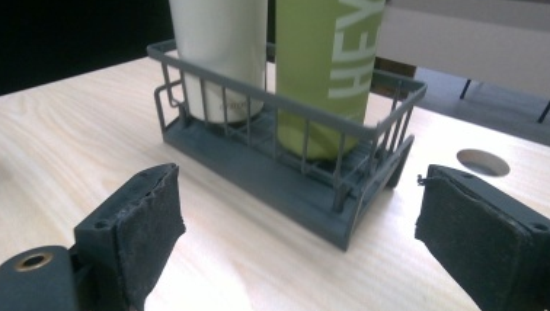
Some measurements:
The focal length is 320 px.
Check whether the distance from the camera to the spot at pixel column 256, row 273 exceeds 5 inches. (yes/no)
Yes
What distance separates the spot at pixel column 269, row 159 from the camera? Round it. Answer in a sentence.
I'd estimate 11 inches.
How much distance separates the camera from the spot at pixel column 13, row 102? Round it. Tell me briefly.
Roughly 16 inches from the viewpoint.
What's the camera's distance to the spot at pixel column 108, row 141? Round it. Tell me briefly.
Depth: 14 inches.
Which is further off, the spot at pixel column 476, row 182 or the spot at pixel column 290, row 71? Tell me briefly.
Probably the spot at pixel column 290, row 71.
